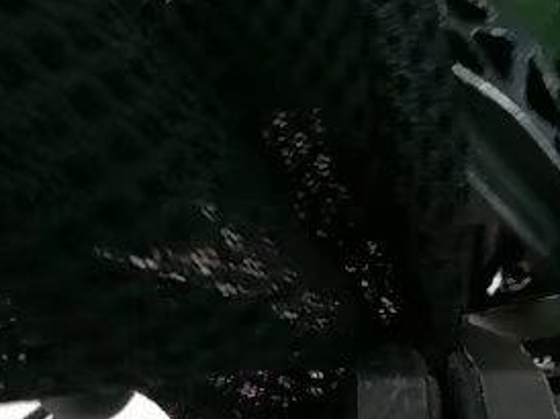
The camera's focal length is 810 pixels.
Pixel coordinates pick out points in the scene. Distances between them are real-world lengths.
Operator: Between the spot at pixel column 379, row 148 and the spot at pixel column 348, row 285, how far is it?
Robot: 1.5 cm.
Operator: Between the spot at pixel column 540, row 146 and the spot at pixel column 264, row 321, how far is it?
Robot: 4.6 cm.
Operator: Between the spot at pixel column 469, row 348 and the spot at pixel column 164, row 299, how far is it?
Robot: 3.2 cm.
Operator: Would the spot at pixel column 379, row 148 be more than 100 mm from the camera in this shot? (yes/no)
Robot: No.
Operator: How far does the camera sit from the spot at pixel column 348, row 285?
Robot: 9.0 cm.
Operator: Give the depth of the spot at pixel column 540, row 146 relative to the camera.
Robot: 10.4 cm.
